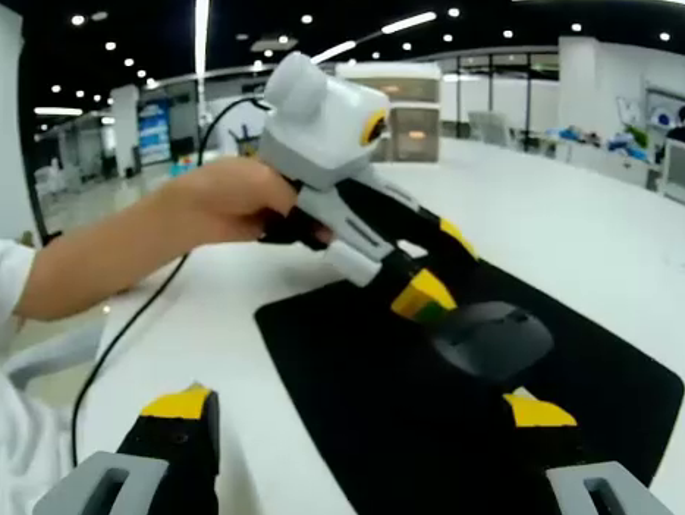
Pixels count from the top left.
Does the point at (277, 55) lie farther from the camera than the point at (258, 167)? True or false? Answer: true
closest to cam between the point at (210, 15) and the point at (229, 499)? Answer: the point at (229, 499)
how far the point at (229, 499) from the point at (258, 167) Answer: 0.187 m
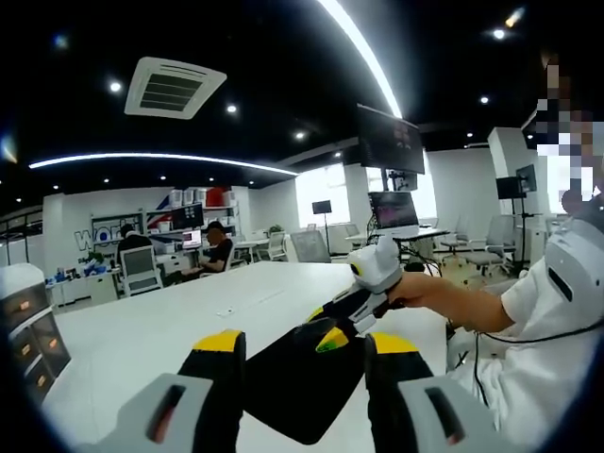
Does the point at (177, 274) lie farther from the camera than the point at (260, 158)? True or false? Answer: false
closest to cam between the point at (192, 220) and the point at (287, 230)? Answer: the point at (192, 220)
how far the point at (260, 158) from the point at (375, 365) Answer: 5.195 m
